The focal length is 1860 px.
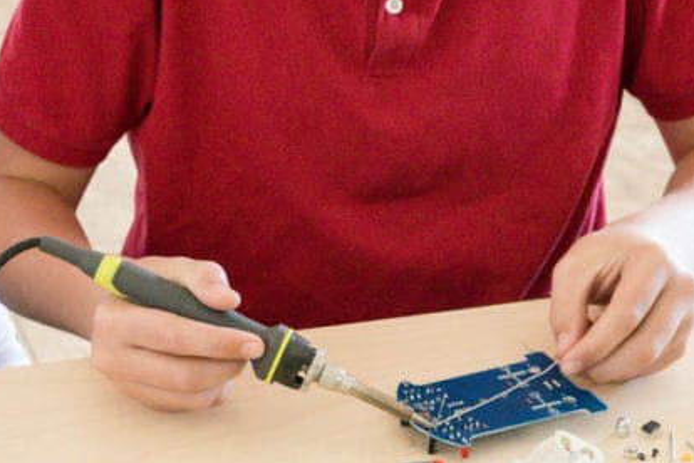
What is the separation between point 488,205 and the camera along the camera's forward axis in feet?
5.15

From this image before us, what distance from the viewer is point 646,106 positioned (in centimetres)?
163

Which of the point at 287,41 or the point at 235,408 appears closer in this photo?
the point at 235,408

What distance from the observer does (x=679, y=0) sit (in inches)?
60.9

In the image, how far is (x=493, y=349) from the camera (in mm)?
1278

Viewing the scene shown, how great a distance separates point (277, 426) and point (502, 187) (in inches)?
17.6

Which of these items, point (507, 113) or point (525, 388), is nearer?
point (525, 388)

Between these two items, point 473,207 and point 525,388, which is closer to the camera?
point 525,388

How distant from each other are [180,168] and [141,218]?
0.09 metres

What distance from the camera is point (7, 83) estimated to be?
147 centimetres

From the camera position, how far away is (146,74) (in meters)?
1.51

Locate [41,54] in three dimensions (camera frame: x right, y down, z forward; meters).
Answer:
(-0.24, -0.14, 1.45)

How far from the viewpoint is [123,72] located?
4.86 feet

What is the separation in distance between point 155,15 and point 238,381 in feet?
1.22

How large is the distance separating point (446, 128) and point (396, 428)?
402 mm

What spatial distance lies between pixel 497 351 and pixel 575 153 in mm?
346

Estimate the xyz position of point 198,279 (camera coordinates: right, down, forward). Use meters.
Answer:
(-0.10, 0.03, 1.20)

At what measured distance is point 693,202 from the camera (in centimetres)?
147

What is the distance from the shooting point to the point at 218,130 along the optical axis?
1.52 m

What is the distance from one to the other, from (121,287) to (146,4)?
1.15 ft

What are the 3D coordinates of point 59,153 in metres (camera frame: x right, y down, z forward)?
(-0.23, -0.06, 1.48)
